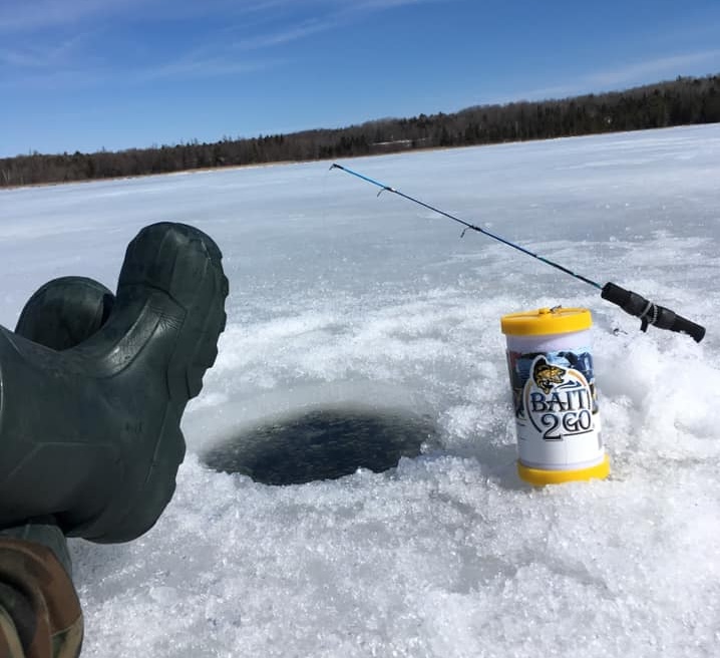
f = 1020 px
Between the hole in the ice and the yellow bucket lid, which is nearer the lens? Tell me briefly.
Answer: The yellow bucket lid, it seems.
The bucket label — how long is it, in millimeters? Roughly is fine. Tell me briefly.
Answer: Somewhere around 115 millimeters.
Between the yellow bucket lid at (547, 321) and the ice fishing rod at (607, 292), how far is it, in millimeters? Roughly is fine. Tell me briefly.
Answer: Just about 169 millimeters.
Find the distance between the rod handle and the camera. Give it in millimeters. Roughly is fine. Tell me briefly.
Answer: 1109 millimeters from the camera.
